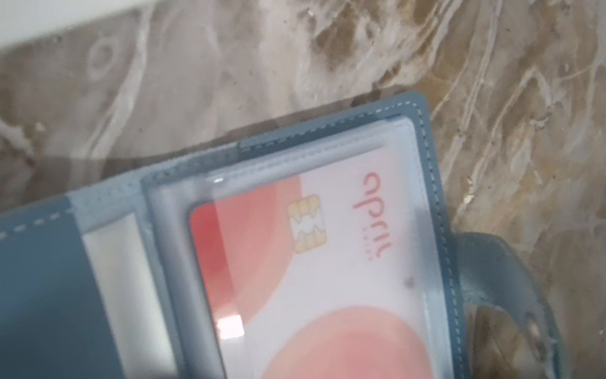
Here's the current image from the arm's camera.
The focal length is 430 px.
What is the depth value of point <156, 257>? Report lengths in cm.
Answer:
The camera is 8.3 centimeters from point <156, 257>.
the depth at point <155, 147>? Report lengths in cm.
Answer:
Estimated at 9.0 centimeters.
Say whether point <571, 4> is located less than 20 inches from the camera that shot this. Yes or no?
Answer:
Yes
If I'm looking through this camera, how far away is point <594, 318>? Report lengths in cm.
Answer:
I'd say 18.4 centimeters.
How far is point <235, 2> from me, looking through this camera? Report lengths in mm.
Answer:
Looks like 100 millimeters.
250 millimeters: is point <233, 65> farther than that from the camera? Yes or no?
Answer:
No
